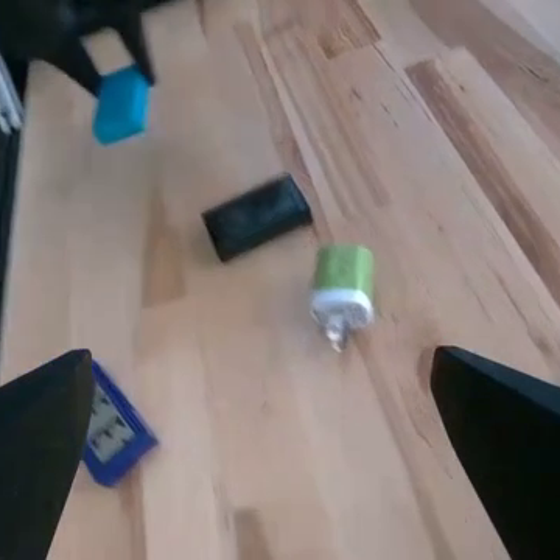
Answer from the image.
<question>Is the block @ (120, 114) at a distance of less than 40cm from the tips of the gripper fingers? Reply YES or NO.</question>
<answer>YES</answer>
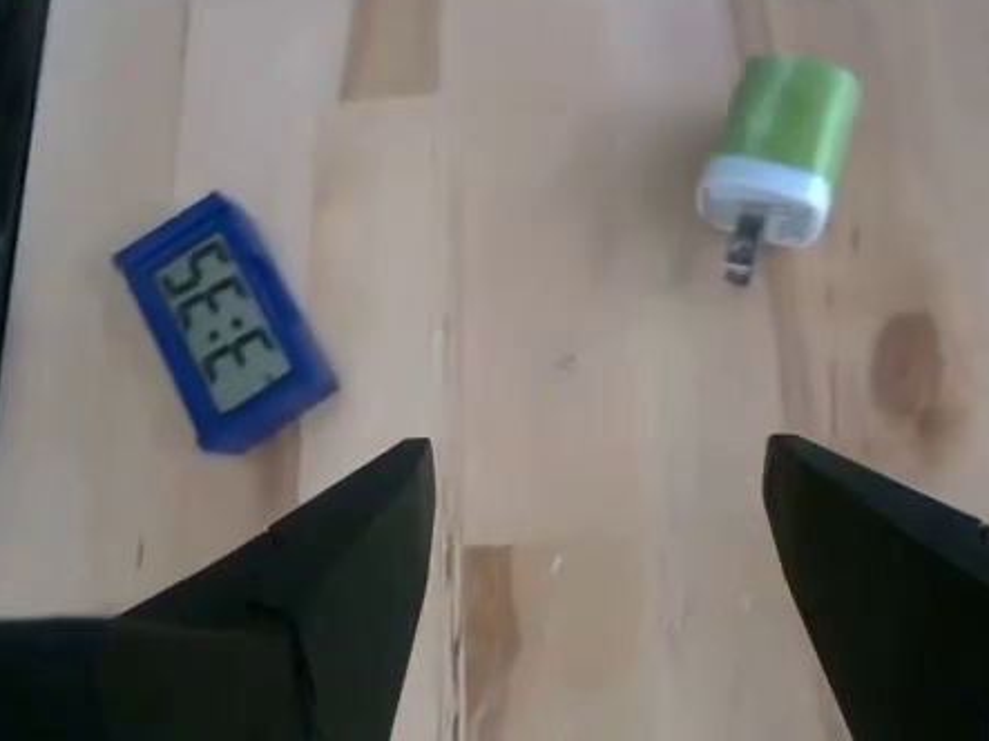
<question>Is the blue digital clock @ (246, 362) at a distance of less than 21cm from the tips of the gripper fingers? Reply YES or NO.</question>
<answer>YES</answer>
